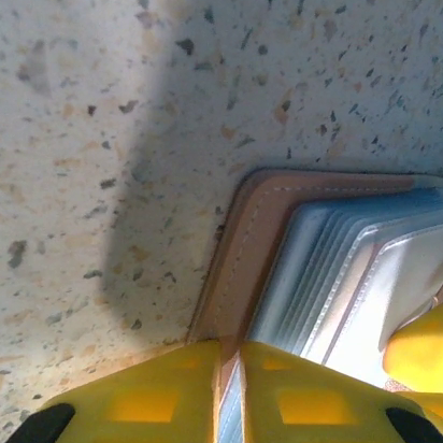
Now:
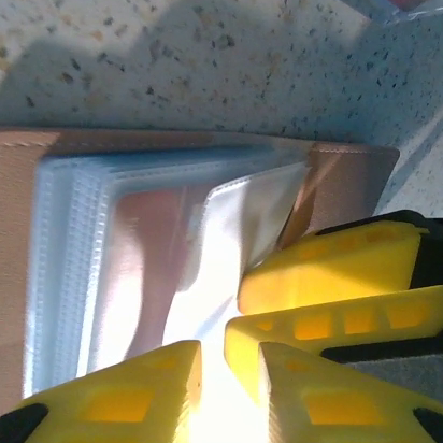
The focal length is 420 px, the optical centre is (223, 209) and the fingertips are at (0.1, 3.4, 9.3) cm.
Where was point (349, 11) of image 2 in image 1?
out of view
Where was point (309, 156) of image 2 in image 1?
out of view
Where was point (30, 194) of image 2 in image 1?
[278, 237]
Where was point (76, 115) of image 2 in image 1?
[317, 165]
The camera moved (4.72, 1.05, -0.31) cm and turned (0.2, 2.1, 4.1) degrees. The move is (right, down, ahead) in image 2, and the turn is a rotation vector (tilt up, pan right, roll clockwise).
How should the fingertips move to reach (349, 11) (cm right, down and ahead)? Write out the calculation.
Same point in image 1: out of view, so can't triangulate
Estimated depth ~ 13.2 cm
Right of the camera = (x - centre x) * depth / focal length = (349 - 223) * 13.2 / 420 = 4.0 cm
Down from the camera = (y - centre y) * depth / focal length = (11 - 209) * 13.2 / 420 = -6.2 cm
Offset = (right, down, depth) - fingertips = (4.0, -6.2, 13.2) - (0.1, 3.4, 9.3) = (3.9, -9.6, 3.9) cm
Between the fingers? no
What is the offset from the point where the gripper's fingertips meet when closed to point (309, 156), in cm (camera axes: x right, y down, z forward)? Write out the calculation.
Same point in image 1: out of view, so can't triangulate
Estimated depth ~ 14.3 cm
Right of the camera = (x - centre x) * depth / focal length = (309 - 223) * 14.3 / 420 = 2.9 cm
Down from the camera = (y - centre y) * depth / focal length = (156 - 209) * 14.3 / 420 = -1.8 cm
Offset = (right, down, depth) - fingertips = (2.9, -1.8, 14.3) - (0.1, 3.4, 9.3) = (2.8, -5.2, 5.0) cm
Between the fingers? no
